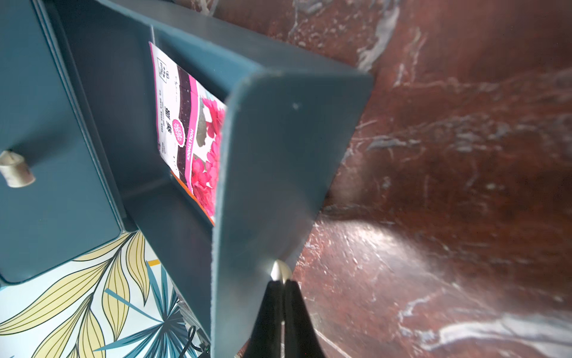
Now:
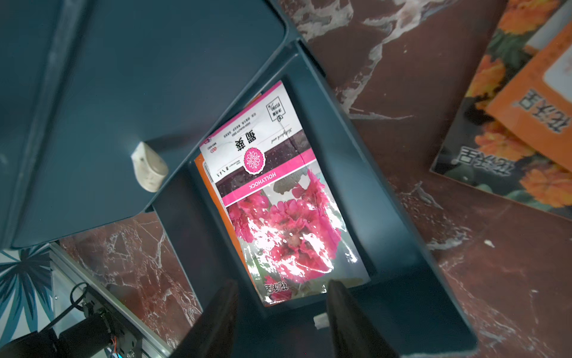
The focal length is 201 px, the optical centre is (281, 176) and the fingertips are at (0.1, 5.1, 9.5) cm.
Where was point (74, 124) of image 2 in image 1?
out of view
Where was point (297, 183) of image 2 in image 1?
[205, 122]
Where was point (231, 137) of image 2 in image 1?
[164, 128]
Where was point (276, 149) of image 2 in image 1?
[181, 105]
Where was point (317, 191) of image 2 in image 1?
[217, 114]
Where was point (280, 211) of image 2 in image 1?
[212, 163]
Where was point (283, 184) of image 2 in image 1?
[200, 133]
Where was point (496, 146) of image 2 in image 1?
out of view
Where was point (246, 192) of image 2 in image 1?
[189, 166]
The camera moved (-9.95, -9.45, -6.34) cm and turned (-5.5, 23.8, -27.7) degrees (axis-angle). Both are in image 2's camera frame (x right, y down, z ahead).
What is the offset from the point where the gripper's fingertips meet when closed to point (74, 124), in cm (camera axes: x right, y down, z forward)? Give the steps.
Same point in image 1: out of view, so can't triangulate
Estimated depth ≈ 7.6 cm
Right of the camera ≈ -7.8 cm
Down from the camera ≈ -1.8 cm
Offset = (right, down, depth) − fingertips = (-7.8, -1.8, 7.6) − (0.1, 5.1, 9.5) = (-7.9, -6.9, -1.9) cm
Between the fingers? no
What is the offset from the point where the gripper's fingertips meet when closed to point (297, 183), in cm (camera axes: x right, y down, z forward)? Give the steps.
Same point in image 1: (205, 122)
Lens distortion: small
With the camera's turn undone = (205, 122) rotated by (5.5, -23.8, 27.7) degrees = (137, 21)
Shift in y = 21 − 183 = -162 px
Pixels from centre = 21 − 176 = -155 px
Depth = (focal length × move down − pixels from centre × move ahead) / shift = (201 × (-9.45) − (-155) × (-6.34)) / (-162) = (-1899.45 − 982.7) / (-162) = -2882.15 / (-162) = 17.8 cm
Right of the camera = (x − centre x) × depth / focal length = (297 − 281) × 17.8 / 201 = 1.4 cm
Down from the camera = (y − centre y) × depth / focal length = (183 − 176) × 17.8 / 201 = 0.6 cm
Offset = (right, down, depth) − fingertips = (1.4, 0.6, 17.8) − (0.1, 5.1, 9.5) = (1.3, -4.5, 8.3) cm
Between the fingers? no
